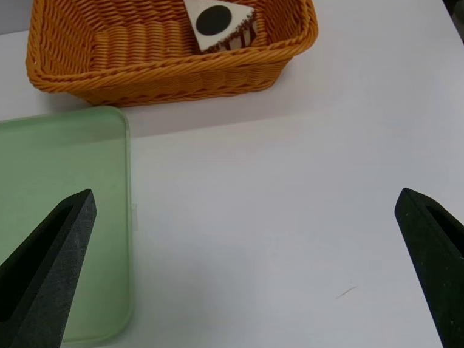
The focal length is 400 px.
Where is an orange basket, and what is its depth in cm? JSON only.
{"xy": [113, 54], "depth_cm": 50.2}
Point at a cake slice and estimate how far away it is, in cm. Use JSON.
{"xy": [224, 23], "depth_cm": 42.4}
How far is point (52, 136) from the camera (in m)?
0.467
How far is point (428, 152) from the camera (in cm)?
41.4
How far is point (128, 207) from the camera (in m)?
0.419
